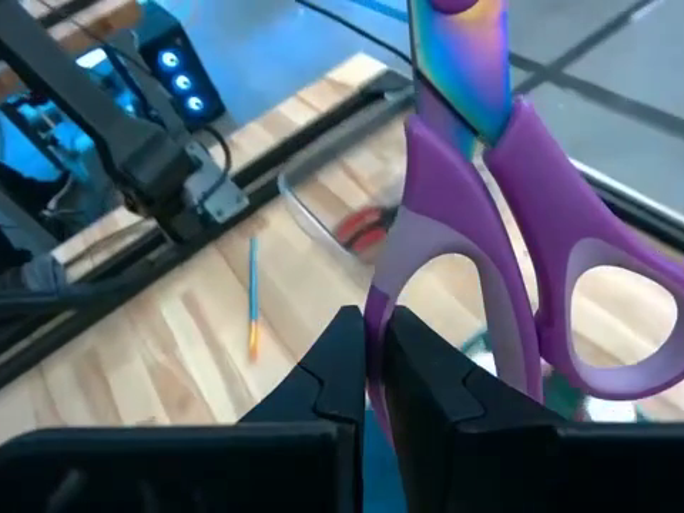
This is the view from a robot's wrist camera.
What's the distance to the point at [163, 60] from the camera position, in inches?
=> 80.3 in.
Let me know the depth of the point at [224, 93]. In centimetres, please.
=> 255.2 cm.
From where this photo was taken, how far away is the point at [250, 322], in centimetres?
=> 52.4 cm.
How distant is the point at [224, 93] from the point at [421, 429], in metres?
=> 2.730 m.
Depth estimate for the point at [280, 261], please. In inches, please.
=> 22.4 in.
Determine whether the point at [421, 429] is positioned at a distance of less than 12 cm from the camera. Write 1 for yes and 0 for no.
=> 1
